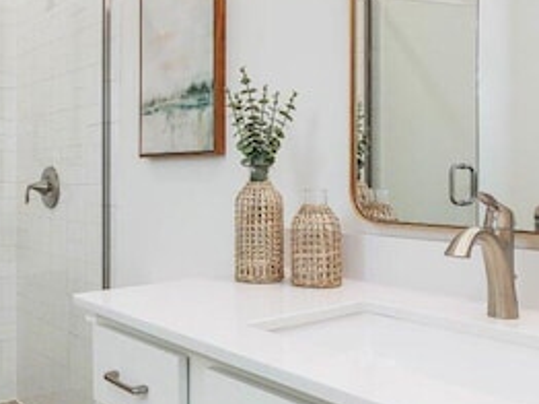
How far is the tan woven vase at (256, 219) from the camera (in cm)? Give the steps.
Edge pixels: (260, 168), (259, 284)
Actual span ~ 25.6 cm
Apparent span = sqrt((260 - 259)**2 + (284 - 168)**2) = 116 px
Focal length ~ 640 px
Distance = focal length * actual span / apparent span = 640 * 25.6 / 116 = 141.2 cm
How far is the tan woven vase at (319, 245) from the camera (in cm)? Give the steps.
Edge pixels: (316, 190), (315, 288)
Actual span ~ 20.3 cm
Apparent span = sqrt((316 - 315)**2 + (288 - 190)**2) = 98 px
Distance = focal length * actual span / apparent span = 640 * 20.3 / 98 = 132.6 cm
